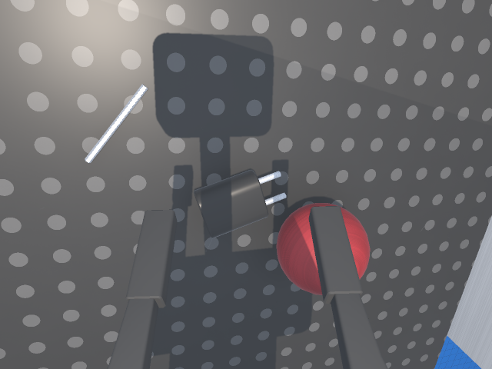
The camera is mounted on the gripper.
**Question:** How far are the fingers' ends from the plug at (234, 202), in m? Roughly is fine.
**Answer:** The gap is 0.11 m.

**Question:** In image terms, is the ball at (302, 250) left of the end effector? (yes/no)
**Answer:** No.

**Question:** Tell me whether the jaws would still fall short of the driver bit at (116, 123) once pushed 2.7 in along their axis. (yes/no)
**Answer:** Yes.

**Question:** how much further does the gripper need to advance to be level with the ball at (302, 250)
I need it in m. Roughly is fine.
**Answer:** Around 0.04 m forward.

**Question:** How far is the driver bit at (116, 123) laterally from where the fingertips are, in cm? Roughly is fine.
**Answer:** Probably 8 cm to the left.

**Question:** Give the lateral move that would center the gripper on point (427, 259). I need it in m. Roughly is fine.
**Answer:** It's 0.19 m to the right.

